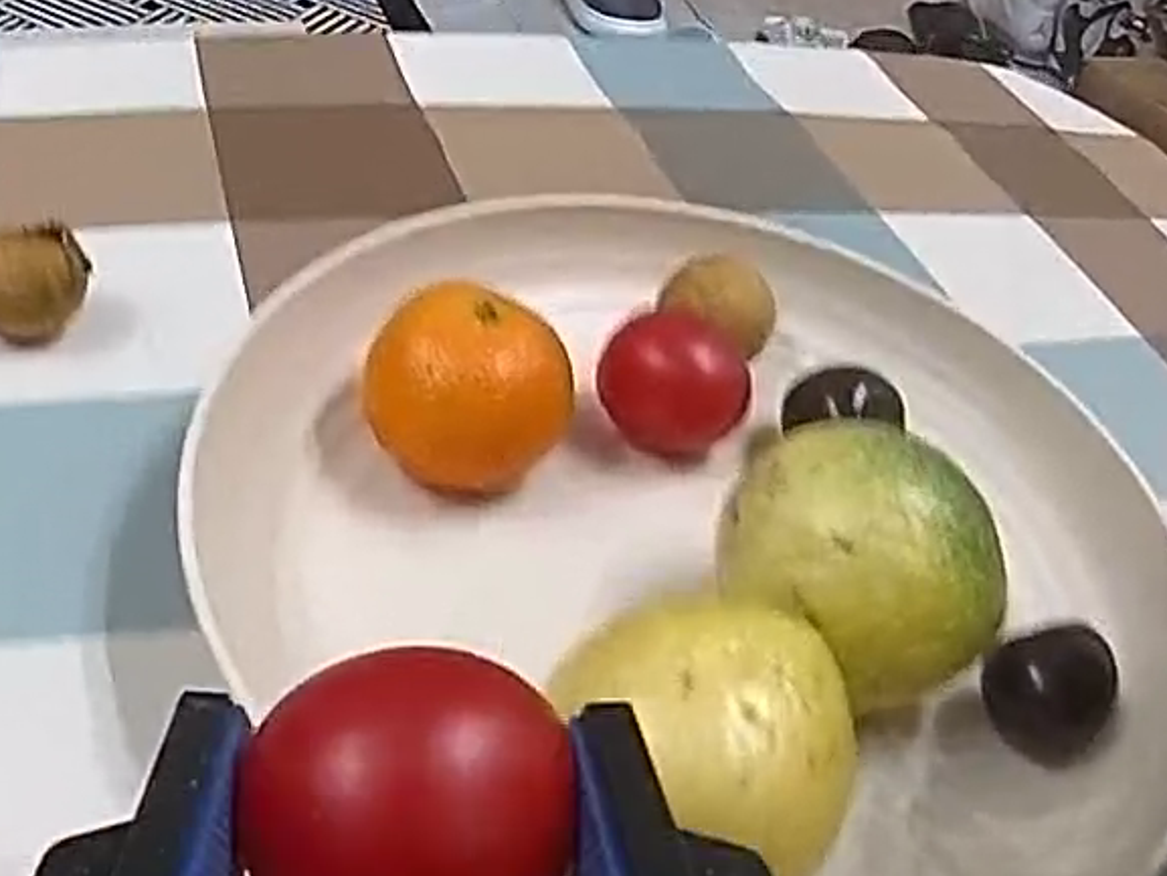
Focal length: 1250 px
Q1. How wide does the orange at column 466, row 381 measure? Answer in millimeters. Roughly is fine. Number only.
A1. 38

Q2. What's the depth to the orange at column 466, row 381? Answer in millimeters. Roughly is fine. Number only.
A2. 227

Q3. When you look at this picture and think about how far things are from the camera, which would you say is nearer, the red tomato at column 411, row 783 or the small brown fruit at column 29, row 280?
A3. red tomato

